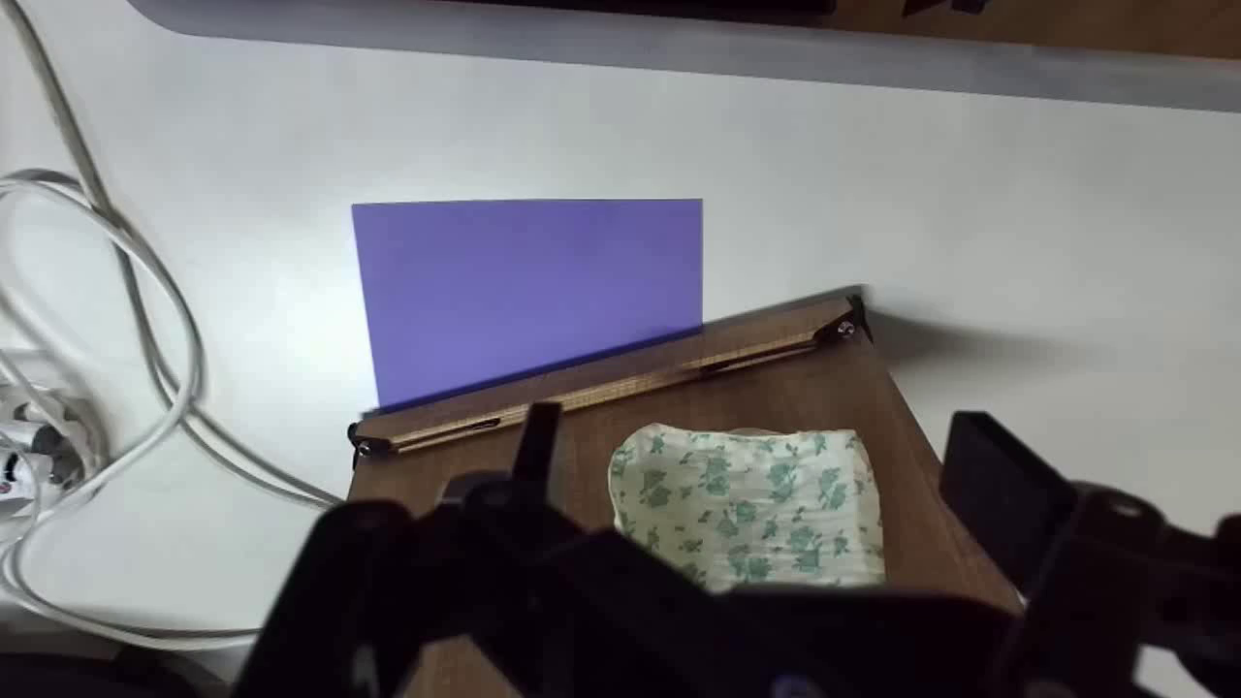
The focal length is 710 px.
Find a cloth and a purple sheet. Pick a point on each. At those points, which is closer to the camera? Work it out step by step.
Cloth: at (747, 493), depth ≈ 42.4 cm
Purple sheet: at (533, 290), depth ≈ 54.0 cm
Comparison: 42.4 < 54.0
Closer to the camera: cloth
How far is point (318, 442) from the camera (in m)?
0.58
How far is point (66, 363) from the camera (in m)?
0.56
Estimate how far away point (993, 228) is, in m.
0.52
